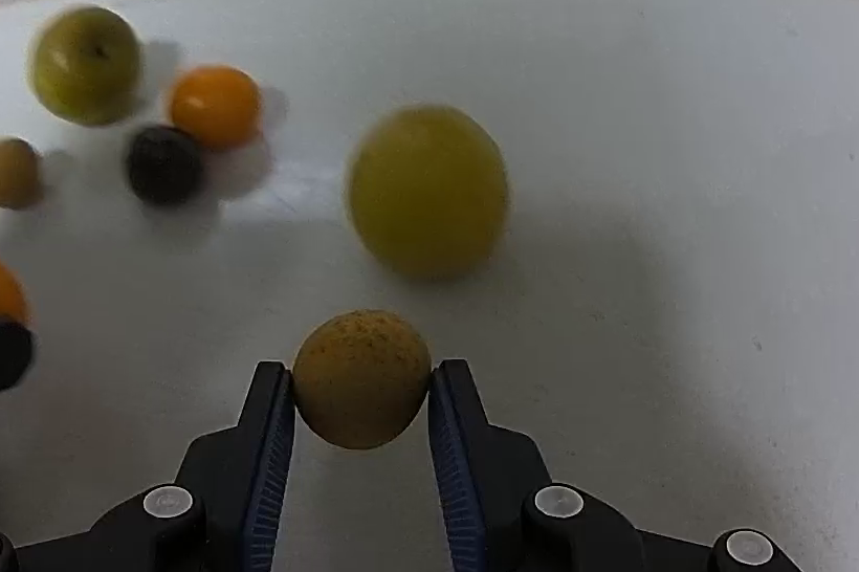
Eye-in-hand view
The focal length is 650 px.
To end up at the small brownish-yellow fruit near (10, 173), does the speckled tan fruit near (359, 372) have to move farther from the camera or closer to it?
Farther
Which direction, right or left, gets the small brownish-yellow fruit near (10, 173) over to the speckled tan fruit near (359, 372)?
Right
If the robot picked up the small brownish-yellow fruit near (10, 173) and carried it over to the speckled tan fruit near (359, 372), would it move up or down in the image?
Down
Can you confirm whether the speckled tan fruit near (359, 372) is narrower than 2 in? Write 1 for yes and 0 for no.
1
